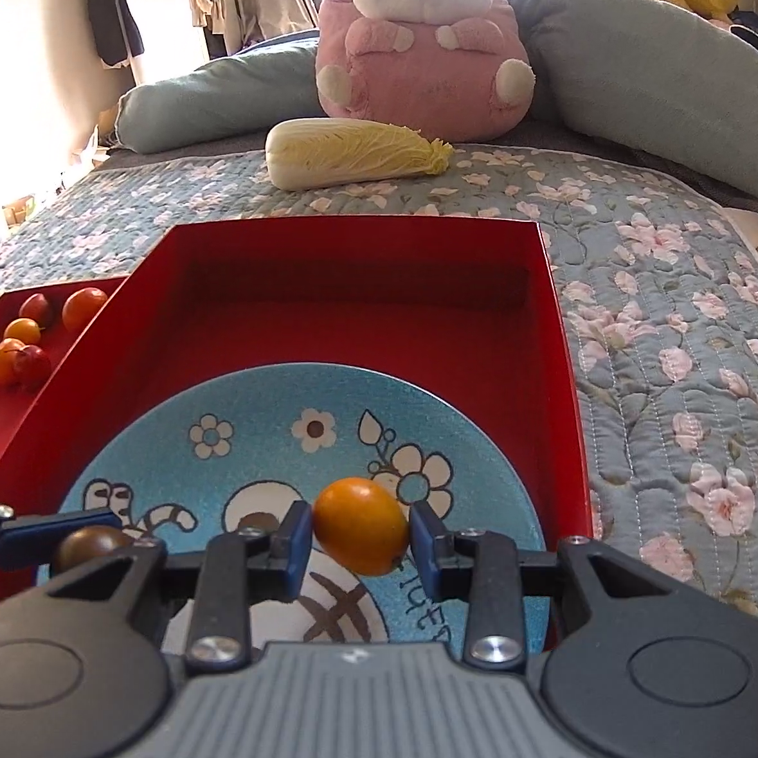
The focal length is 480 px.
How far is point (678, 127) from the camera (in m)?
0.437
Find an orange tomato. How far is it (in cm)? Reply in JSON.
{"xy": [360, 524], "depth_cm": 14.1}
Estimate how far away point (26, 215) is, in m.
1.224
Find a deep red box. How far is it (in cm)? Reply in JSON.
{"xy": [350, 296], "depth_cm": 30.8}
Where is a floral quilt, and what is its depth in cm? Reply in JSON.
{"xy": [704, 399], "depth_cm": 22.0}
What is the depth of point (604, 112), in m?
0.513
